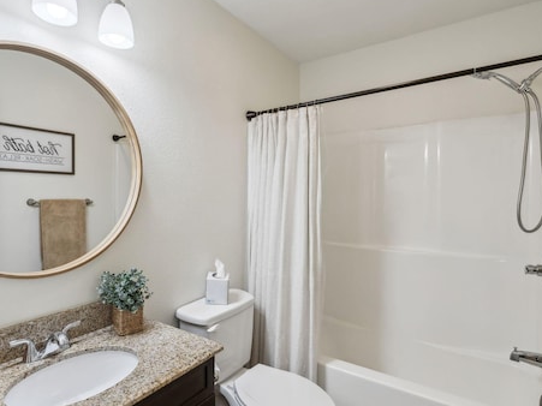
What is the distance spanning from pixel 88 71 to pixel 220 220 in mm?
1014

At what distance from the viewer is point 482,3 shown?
2.04 metres

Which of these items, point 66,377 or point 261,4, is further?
point 261,4

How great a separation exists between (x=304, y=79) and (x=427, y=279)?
69.5 inches

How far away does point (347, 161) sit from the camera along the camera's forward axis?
2583 millimetres

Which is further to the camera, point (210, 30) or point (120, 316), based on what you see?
point (210, 30)

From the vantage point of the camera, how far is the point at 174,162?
156 cm

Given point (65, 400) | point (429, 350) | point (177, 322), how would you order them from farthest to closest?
point (429, 350) > point (177, 322) > point (65, 400)

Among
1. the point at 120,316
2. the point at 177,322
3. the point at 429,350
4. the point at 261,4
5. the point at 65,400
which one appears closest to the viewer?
the point at 65,400

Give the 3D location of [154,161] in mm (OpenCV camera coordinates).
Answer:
(-546, -193, 1458)

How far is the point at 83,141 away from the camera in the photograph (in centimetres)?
119

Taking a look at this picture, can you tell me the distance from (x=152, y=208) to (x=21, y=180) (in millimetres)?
542

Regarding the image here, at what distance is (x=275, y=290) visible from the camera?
192 cm

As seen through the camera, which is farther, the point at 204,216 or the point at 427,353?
the point at 427,353

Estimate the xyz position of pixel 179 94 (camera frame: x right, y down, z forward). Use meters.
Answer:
(-0.46, -0.55, 1.59)

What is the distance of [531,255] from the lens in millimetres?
2119

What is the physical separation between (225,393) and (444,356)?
150cm

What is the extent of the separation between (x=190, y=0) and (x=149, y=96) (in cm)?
64

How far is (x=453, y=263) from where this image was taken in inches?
89.6

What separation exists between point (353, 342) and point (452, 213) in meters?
1.13

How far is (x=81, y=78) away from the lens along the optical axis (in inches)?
46.1

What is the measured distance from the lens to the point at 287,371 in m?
1.83

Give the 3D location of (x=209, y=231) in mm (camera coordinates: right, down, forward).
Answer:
(-351, 157, 1797)
